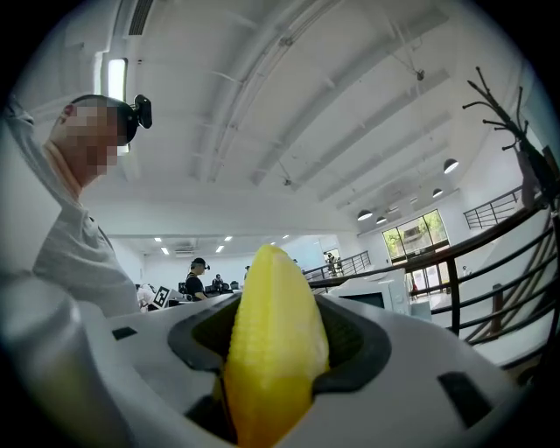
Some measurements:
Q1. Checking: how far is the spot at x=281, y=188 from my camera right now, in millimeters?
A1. roughly 4113 millimeters

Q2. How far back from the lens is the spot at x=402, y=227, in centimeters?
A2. roughly 547.8 centimeters

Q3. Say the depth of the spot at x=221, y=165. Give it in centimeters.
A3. roughly 235.7 centimeters

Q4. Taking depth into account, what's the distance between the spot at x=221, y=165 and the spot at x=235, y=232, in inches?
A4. roughly 56.2 inches

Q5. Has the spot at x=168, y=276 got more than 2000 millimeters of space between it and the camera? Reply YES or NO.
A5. YES

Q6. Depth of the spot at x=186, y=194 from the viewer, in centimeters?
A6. roughly 242.8 centimeters

